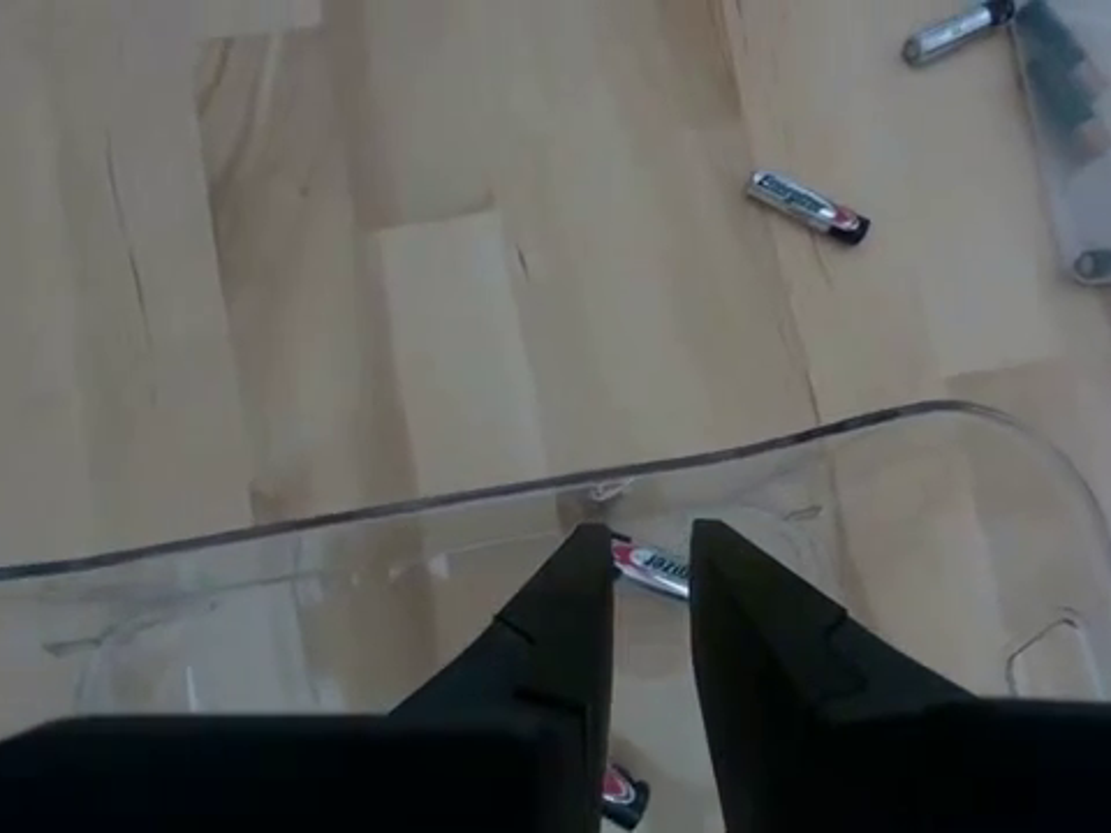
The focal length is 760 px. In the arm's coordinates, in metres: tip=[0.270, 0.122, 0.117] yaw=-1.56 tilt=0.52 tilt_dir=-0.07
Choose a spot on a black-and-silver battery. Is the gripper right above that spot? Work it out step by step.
Black-and-silver battery: at (774, 188)
Going straight down, the gripper lands at: (579, 543)
Error right in the image: about 0.066 m
Error up in the image: about 0.119 m
Image right, in the arm's axes = (cos(yaw), sin(yaw)) = (cos(-1.56), sin(-1.56)) = (0.011, -1.000)
Image up, in the arm's axes = (-sin(yaw), cos(yaw)) = (1.000, 0.011)
Move = error right * image right + error up * image up = 0.066 * (0.011, -1.000) + 0.119 * (1.000, 0.011) = (0.120, -0.065) m
Target = tip + move = (0.270, 0.122) + (0.120, -0.065) = (0.390, 0.057) m
Distance to move = sqrt(0.120^2 + (-0.065)^2) = 0.136 m
Lined up (within 0.02 m)? 0.136 >= 0.02, so no
